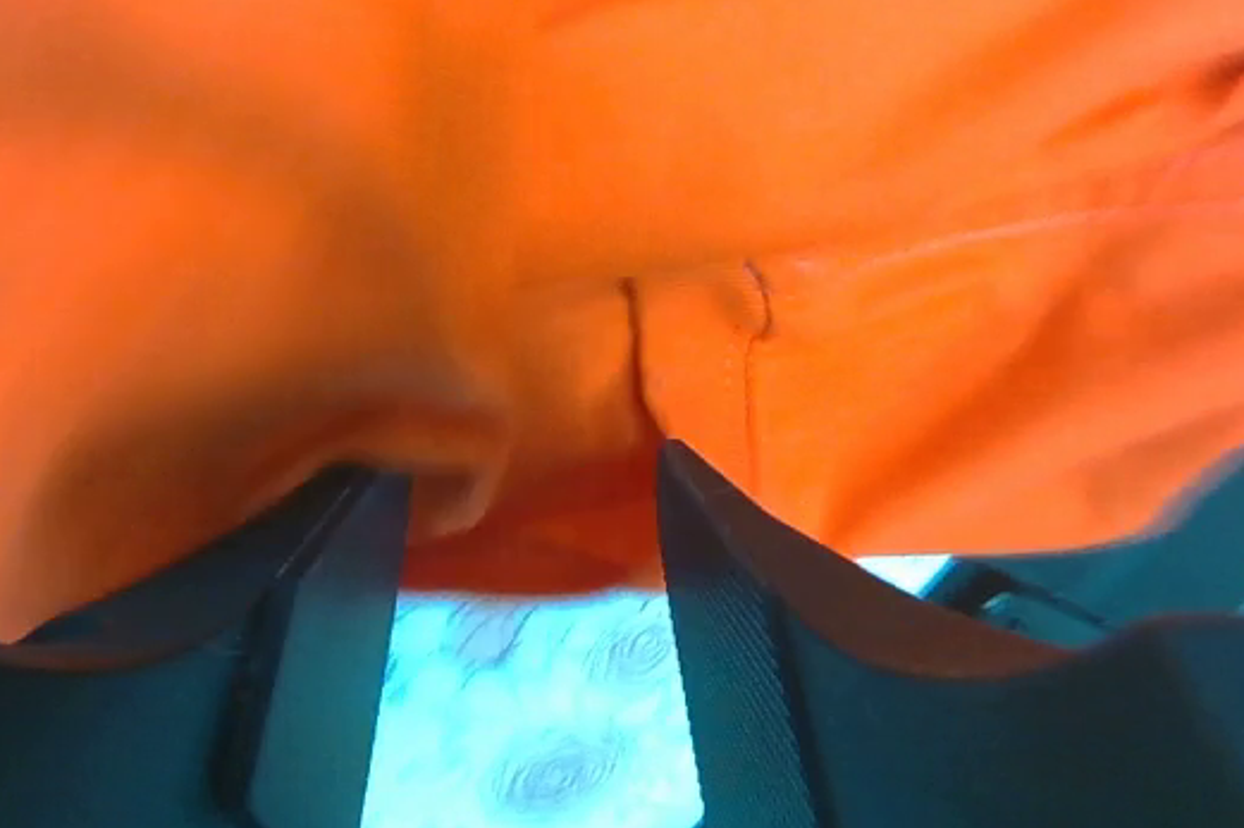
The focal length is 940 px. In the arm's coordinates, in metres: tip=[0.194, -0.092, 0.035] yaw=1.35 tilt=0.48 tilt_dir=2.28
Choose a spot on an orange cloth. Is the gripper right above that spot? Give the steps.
Orange cloth: pixel (473, 125)
Going straight down, the gripper lands at: (521, 450)
Error right in the image ≈ -0.006 m
Error up in the image ≈ 0.053 m
Image right, in the arm's axes = (cos(yaw), sin(yaw)) = (cos(1.35), sin(1.35)) = (0.219, 0.976)
Image up, in the arm's axes = (-sin(yaw), cos(yaw)) = (-0.976, 0.219)
Move = error right · image right + error up · image up = -0.006 · (0.219, 0.976) + 0.053 · (-0.976, 0.219) = (-0.053, 0.006) m
Goal = tip + move = (0.194, -0.092) + (-0.053, 0.006) = (0.141, -0.086) m
Distance to move = √((-0.053)² + 0.006²) = 0.053 m
Lined up (within 0.02 m)? 0.053 ≥ 0.02, so no
